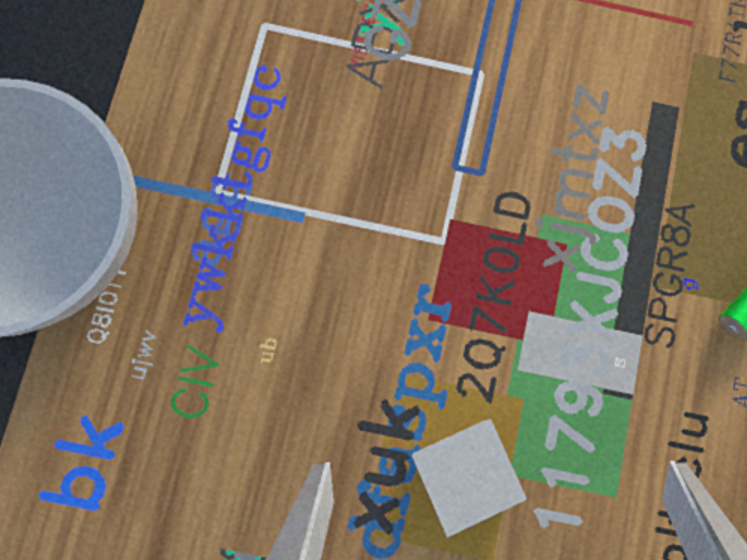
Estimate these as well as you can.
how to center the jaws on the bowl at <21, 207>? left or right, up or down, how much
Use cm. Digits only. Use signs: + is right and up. (-17.6, 1.1)
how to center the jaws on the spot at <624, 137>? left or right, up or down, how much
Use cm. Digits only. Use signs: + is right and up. (6.5, 3.2)
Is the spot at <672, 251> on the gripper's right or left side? right
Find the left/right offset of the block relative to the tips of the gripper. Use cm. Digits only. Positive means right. -0.4
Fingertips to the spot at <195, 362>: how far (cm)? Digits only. 16.9
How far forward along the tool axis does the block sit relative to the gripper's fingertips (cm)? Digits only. 7.6
